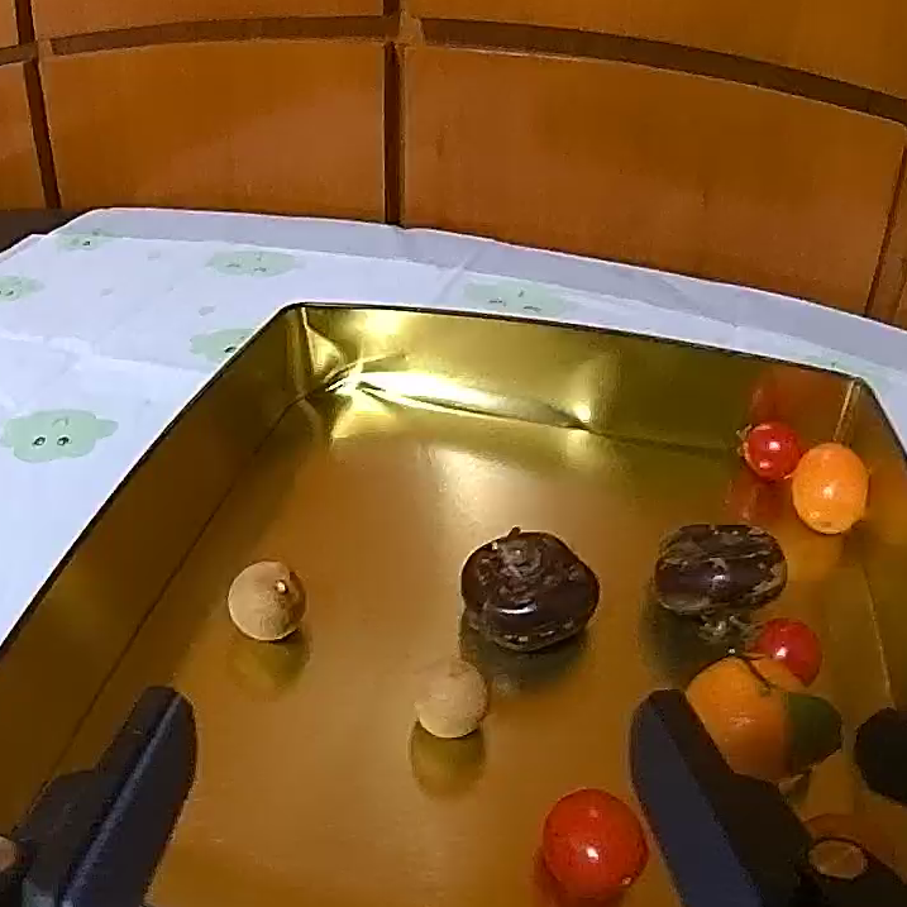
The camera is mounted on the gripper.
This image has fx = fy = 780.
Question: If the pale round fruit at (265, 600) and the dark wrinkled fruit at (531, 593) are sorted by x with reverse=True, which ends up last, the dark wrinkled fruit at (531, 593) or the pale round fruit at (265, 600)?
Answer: The pale round fruit.

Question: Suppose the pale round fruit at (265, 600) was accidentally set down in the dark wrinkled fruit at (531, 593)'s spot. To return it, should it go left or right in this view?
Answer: Left.

